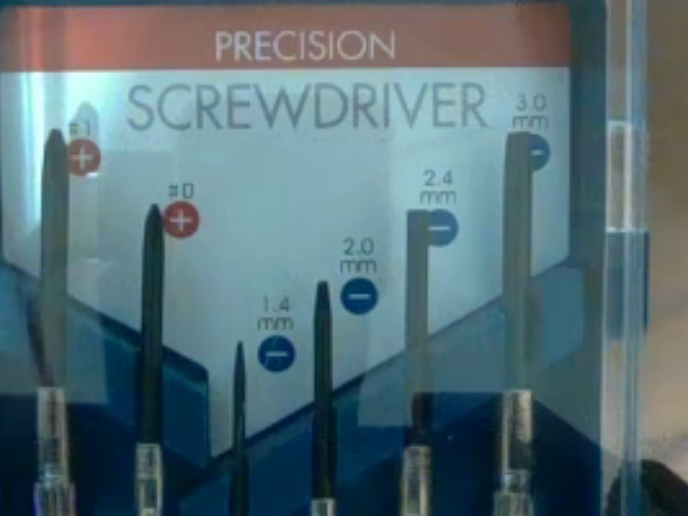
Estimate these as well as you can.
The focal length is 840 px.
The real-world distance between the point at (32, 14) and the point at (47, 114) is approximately 10 mm.
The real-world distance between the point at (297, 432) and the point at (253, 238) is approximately 20 mm.
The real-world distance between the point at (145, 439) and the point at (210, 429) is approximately 7 mm.
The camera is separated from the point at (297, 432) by 85 mm.
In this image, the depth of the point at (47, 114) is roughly 82 mm.
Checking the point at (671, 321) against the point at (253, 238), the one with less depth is the point at (253, 238).
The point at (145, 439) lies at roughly 83 mm from the camera.
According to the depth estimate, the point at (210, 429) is 84 mm from the camera.
